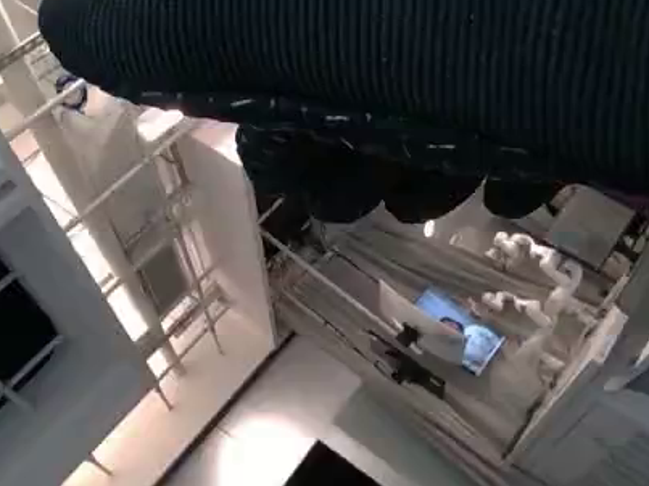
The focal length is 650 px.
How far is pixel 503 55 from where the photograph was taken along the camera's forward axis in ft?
0.204

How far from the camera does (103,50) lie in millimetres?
85

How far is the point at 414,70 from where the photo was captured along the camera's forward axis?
67 millimetres

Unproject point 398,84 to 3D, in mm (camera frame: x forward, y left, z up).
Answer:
(68, -8, 16)

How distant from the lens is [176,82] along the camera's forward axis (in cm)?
8.2

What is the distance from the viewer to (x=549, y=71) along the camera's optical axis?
6.1 centimetres

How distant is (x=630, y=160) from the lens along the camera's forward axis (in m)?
0.060

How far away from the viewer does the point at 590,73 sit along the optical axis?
5.9 cm

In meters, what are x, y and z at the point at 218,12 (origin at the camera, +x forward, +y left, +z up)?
(0.075, 0.012, 0.026)

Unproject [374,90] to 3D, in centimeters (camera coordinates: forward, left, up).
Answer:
(6.9, -0.5, 1.6)

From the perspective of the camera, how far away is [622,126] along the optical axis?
5.9cm

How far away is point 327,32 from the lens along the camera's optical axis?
0.069 metres
